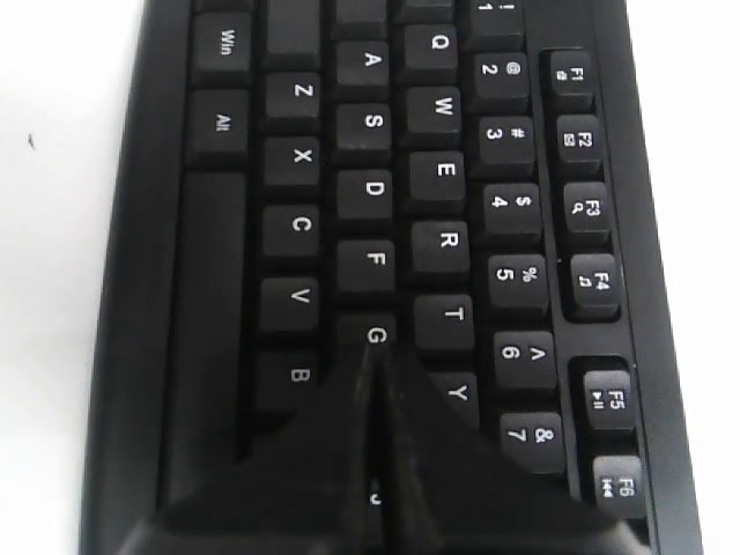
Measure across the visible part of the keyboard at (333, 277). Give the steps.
True size ≈ 14.3 cm
Endpoints: (105, 277), (661, 277)
Apparent size = 661 − 105 = 556 px
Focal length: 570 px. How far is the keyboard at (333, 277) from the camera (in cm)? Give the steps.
Distance = focal length × true size / apparent size = 570 × 14.3 / 556 = 14.7 cm
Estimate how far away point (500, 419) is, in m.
0.134
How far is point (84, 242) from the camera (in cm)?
16.3
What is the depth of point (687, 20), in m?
0.188
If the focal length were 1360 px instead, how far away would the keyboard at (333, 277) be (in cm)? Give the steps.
Distance = focal length × true size / apparent size = 1360 × 14.3 / 556 = 35.0 cm
